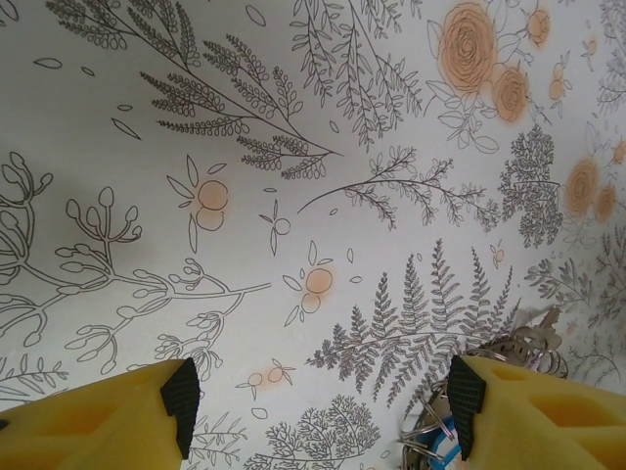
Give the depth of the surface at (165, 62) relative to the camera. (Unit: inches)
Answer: I'd estimate 4.5 in.
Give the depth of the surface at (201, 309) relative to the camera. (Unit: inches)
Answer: I'd estimate 5.4 in.
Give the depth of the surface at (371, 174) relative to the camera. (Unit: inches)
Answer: I'd estimate 6.5 in.
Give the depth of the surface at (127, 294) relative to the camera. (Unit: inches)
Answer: I'd estimate 4.9 in.
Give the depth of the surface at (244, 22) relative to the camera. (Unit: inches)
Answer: I'd estimate 4.9 in.
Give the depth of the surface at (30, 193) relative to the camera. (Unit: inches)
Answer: I'd estimate 4.1 in.
